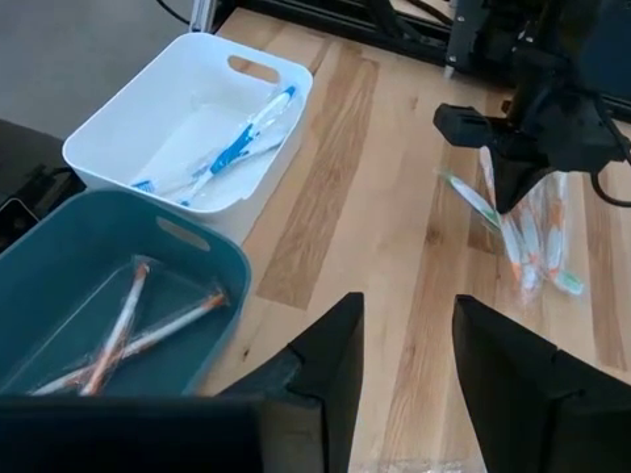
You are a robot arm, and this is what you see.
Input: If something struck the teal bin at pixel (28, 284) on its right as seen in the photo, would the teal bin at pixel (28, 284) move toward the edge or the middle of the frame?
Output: the edge
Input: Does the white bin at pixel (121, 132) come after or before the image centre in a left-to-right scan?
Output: before
